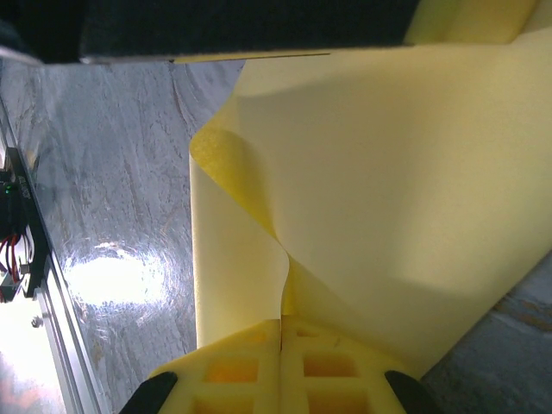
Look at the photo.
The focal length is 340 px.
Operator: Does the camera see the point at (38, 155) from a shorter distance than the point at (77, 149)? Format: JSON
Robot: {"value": false}
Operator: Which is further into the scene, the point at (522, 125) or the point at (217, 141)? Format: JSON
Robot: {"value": "point at (217, 141)"}
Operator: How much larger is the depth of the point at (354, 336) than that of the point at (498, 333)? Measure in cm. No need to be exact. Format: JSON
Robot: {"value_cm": 2}
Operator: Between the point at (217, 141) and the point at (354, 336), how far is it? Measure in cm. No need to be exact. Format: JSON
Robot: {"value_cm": 8}
